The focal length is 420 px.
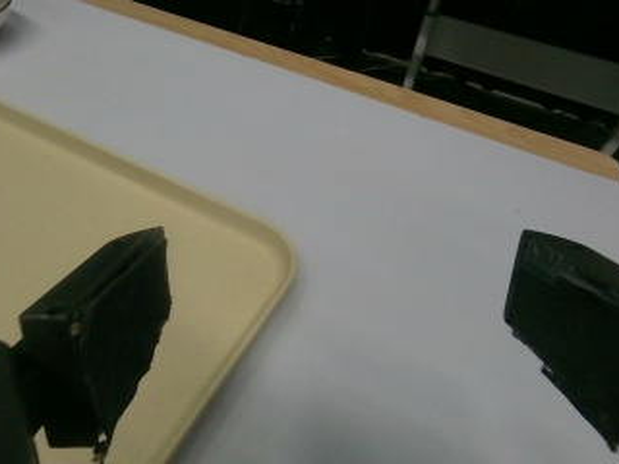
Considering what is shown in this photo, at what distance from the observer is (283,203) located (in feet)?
0.924

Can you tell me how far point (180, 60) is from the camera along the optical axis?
41.9 centimetres

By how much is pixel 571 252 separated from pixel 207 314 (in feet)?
0.550

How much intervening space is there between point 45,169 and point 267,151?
0.501 ft

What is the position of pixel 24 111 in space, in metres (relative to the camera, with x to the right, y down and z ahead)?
(-0.221, -0.094, 0.316)

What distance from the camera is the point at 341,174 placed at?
316 millimetres

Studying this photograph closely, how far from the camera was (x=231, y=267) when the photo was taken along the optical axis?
23.3 cm

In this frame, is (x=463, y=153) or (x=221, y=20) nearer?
(x=463, y=153)

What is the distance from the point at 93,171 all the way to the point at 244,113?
13.9cm

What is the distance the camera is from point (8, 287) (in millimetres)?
201

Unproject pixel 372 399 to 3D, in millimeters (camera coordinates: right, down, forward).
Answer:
(29, 76, 193)

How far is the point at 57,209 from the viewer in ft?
0.797

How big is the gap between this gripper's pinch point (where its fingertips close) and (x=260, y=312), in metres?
0.108

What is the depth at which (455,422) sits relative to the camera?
19.1 centimetres

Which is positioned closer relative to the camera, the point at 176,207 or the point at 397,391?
the point at 397,391

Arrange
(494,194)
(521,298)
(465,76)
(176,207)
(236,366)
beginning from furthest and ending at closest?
(465,76) > (494,194) > (176,207) > (236,366) > (521,298)

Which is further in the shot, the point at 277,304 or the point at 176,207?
the point at 176,207

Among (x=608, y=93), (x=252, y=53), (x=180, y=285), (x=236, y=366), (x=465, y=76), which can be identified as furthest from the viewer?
(x=465, y=76)

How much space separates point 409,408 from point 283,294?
79 millimetres

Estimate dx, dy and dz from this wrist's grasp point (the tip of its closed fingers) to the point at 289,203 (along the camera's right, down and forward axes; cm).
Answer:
(-1.9, -2.5, 17.0)

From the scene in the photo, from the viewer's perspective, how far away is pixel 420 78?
1906mm

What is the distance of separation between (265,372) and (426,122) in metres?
0.292

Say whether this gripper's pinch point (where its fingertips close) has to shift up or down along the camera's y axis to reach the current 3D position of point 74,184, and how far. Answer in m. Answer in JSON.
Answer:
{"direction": "up", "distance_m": 0.037}

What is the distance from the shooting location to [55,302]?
6.1 centimetres

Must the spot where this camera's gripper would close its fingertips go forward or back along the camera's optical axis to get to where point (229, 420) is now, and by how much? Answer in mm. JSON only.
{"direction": "forward", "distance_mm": 64}

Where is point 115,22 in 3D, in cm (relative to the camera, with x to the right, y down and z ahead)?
(-22.2, -24.0, 47.0)

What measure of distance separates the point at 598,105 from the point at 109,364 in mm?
1773
